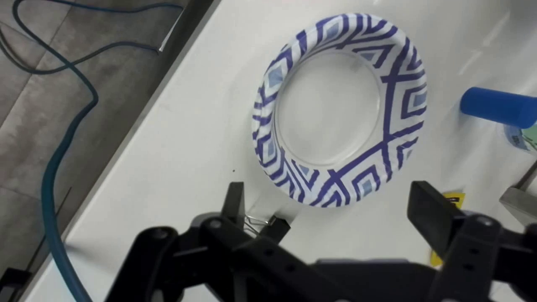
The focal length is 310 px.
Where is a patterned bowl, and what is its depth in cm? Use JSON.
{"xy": [332, 185], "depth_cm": 26.7}
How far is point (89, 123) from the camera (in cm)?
97.6
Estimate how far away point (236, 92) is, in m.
0.248
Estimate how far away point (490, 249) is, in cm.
9.2
